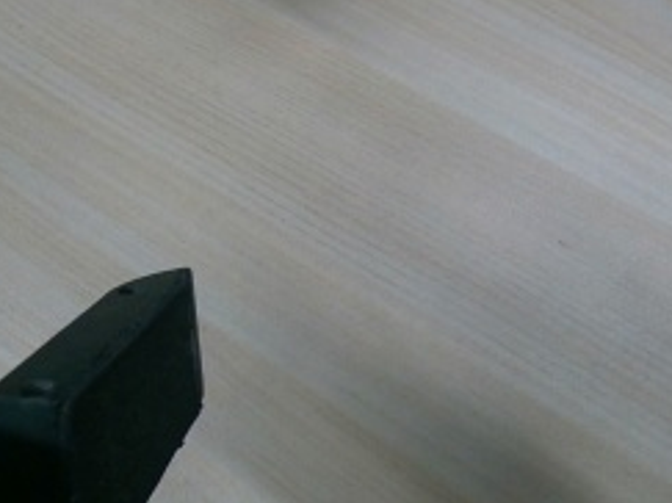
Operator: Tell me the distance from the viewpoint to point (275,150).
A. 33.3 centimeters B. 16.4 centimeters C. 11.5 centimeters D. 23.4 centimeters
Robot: B
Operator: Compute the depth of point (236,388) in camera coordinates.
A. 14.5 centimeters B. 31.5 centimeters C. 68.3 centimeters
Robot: A
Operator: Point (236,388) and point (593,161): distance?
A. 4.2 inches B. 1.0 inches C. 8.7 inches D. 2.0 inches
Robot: A
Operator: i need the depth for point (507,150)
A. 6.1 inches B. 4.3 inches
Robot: A
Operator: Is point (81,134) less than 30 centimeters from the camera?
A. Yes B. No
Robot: A
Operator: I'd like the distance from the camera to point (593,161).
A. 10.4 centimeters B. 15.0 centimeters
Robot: B
